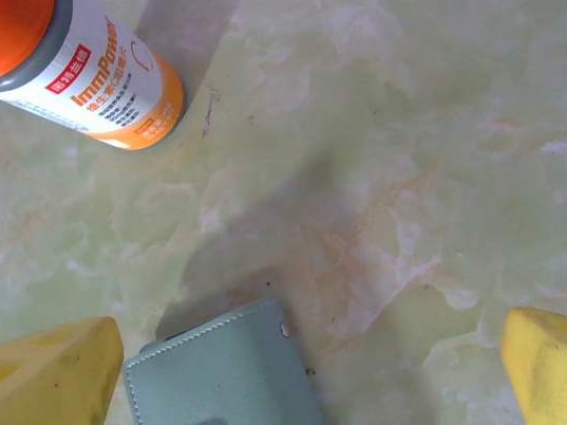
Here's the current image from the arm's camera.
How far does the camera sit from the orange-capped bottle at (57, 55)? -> It's 140 mm away.
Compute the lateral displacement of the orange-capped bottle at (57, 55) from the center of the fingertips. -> About 86 mm to the left.
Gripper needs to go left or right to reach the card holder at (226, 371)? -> Easy: left.
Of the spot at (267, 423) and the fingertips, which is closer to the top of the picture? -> The fingertips are nearer the top of the picture than the spot at (267, 423).
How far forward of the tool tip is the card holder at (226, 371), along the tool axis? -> 46 mm forward.
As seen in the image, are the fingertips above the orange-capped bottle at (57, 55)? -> No.
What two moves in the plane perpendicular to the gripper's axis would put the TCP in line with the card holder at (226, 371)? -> You'd move 32 mm to the left and 69 mm down.
